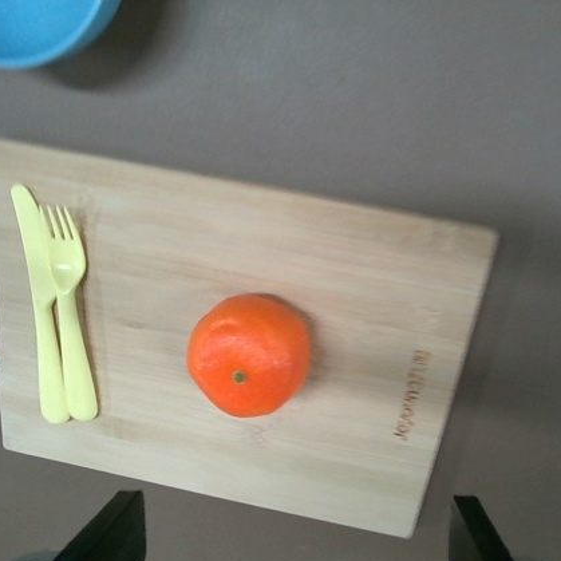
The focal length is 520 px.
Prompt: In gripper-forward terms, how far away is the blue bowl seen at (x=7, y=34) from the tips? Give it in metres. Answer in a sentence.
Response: Along the gripper's pointing direction, the blue bowl seen at (x=7, y=34) lies ahead of the fingertips by 0.143 metres.

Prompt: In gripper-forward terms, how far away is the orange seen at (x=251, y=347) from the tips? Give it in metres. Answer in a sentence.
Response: Along the gripper's pointing direction, the orange seen at (x=251, y=347) lies ahead of the fingertips by 0.142 metres.

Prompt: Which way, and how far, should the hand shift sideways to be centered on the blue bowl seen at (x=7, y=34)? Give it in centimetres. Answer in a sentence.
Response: Compared with the fingertips, the blue bowl seen at (x=7, y=34) sits off to the side by 17.1 centimetres left.

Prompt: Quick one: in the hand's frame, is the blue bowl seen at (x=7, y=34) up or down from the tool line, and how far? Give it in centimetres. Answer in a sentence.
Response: The TCP, moving up or down in the end effector's frame to center on the blue bowl seen at (x=7, y=34), needs to go 21.5 centimetres up.

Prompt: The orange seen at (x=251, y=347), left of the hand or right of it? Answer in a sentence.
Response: Compared with the jaws, the orange seen at (x=251, y=347) is off to the left.

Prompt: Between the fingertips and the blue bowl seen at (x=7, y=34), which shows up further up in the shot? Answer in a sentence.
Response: In the shot, the blue bowl seen at (x=7, y=34) appears further up.

